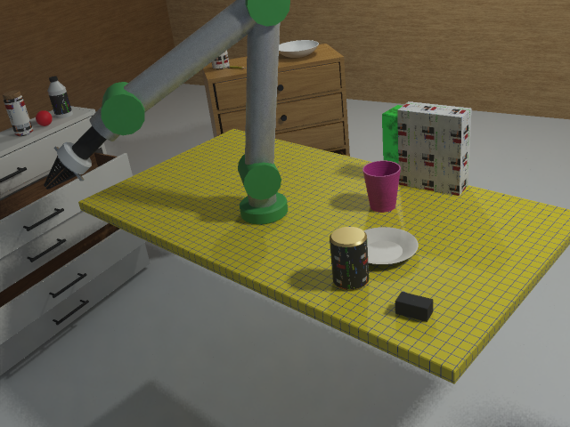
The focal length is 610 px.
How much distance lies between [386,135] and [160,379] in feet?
4.624

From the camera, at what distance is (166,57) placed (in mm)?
1308

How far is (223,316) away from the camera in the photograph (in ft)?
7.426

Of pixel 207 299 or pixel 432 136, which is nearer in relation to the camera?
pixel 432 136

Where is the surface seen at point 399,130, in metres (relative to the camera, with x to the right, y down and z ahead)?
(0.287, -0.209, 1.531)

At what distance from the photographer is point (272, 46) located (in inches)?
52.39

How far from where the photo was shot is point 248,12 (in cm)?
128.4

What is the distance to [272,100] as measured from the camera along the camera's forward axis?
138.7 cm

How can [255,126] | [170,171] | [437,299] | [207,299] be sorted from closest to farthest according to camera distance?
[437,299], [255,126], [170,171], [207,299]

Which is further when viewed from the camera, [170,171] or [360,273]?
[170,171]

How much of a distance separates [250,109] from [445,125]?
1.526 feet

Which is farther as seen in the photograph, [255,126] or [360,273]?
[255,126]

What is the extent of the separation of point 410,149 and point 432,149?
0.060 metres

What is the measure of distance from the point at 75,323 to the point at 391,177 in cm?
146.4

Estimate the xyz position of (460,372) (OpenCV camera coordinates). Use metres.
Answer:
(0.293, 0.266, 1.023)

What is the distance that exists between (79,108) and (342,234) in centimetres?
156.1

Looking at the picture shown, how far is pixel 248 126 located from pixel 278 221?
9.75 inches

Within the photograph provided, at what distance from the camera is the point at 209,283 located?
246.1 cm

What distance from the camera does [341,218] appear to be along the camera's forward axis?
1.486 m

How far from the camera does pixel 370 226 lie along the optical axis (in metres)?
1.438

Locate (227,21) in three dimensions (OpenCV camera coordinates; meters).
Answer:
(-0.121, -0.404, 1.287)

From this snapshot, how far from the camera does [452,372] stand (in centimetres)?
100.8

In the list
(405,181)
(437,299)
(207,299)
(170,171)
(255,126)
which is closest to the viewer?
(437,299)
